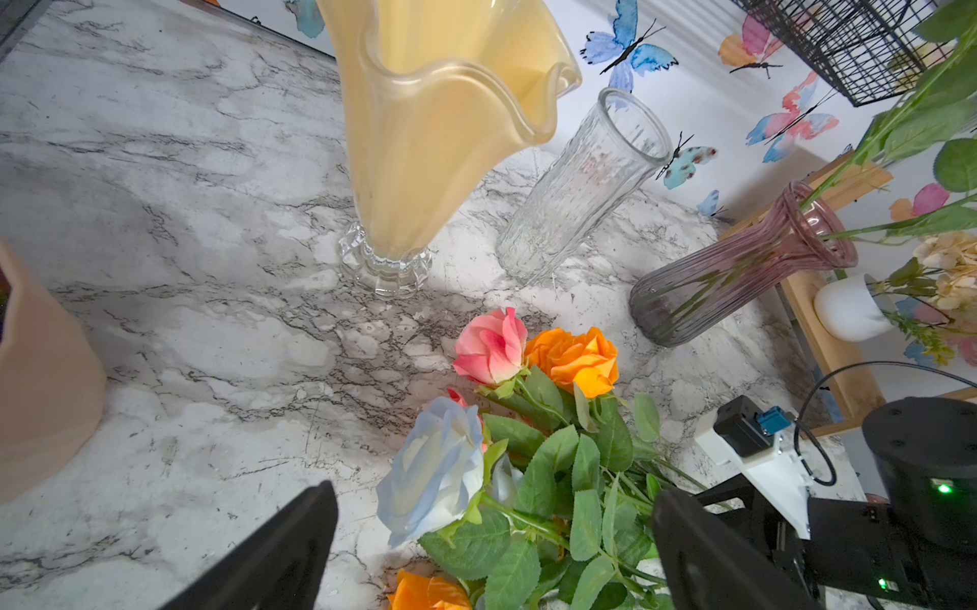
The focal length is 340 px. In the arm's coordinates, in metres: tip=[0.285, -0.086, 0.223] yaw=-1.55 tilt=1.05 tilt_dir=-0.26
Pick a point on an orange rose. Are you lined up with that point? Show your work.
Orange rose: pixel (578, 361)
Going straight down, the gripper lands at: (405, 511)
Error right in the picture ≈ 0.132 m
Error up in the picture ≈ 0.103 m
Picture right, in the arm's axes = (cos(yaw), sin(yaw)) = (cos(-1.55), sin(-1.55)) = (0.021, -1.000)
Picture up, in the arm's axes = (-sin(yaw), cos(yaw)) = (1.000, 0.021)
Move = error right × picture right + error up × picture up = 0.132 × (0.021, -1.000) + 0.103 × (1.000, 0.021) = (0.106, -0.130) m
Goal = tip + move = (0.285, -0.086) + (0.106, -0.130) = (0.391, -0.216) m
Distance to move = √(0.106² + (-0.130)²) = 0.168 m
Lined up (within 0.02 m)? 0.168 ≥ 0.02, so no
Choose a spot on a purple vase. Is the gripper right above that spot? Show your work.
Purple vase: pixel (687, 295)
Going straight down, the gripper lands at: (405, 511)
Error right in the picture ≈ 0.312 m
Error up in the picture ≈ 0.214 m
Picture right, in the arm's axes = (cos(yaw), sin(yaw)) = (cos(-1.55), sin(-1.55)) = (0.021, -1.000)
Picture up, in the arm's axes = (-sin(yaw), cos(yaw)) = (1.000, 0.021)
Move = error right × picture right + error up × picture up = 0.312 × (0.021, -1.000) + 0.214 × (1.000, 0.021) = (0.221, -0.308) m
Goal = tip + move = (0.285, -0.086) + (0.221, -0.308) = (0.506, -0.394) m
Distance to move = √(0.221² + (-0.308)²) = 0.379 m
Lined up (within 0.02 m)? 0.379 ≥ 0.02, so no
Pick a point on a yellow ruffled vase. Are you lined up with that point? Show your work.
Yellow ruffled vase: pixel (456, 72)
Going straight down, the gripper lands at: (405, 511)
Error right in the picture ≈ -0.027 m (measured parallel to the ground, though from here the point appears right of the landing spot)
Error up in the picture ≈ 0.148 m
Picture right, in the arm's axes = (cos(yaw), sin(yaw)) = (cos(-1.55), sin(-1.55)) = (0.021, -1.000)
Picture up, in the arm's axes = (-sin(yaw), cos(yaw)) = (1.000, 0.021)
Move = error right × picture right + error up × picture up = -0.027 × (0.021, -1.000) + 0.148 × (1.000, 0.021) = (0.147, 0.030) m
Goal = tip + move = (0.285, -0.086) + (0.147, 0.030) = (0.432, -0.056) m
Distance to move = √(0.147² + 0.030²) = 0.150 m
Lined up (within 0.02 m)? 0.150 ≥ 0.02, so no
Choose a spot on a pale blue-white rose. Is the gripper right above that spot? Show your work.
Pale blue-white rose: pixel (435, 477)
Going straight down, the gripper lands at: (405, 511)
Error right in the picture ≈ 0.011 m
Error up in the picture ≈ 0.014 m
Picture right, in the arm's axes = (cos(yaw), sin(yaw)) = (cos(-1.55), sin(-1.55)) = (0.021, -1.000)
Picture up, in the arm's axes = (-sin(yaw), cos(yaw)) = (1.000, 0.021)
Move = error right × picture right + error up × picture up = 0.011 × (0.021, -1.000) + 0.014 × (1.000, 0.021) = (0.014, -0.011) m
Goal = tip + move = (0.285, -0.086) + (0.014, -0.011) = (0.299, -0.097) m
Distance to move = √(0.014² + (-0.011)²) = 0.018 m
Lined up (within 0.02 m)? 0.018 < 0.02, so yes
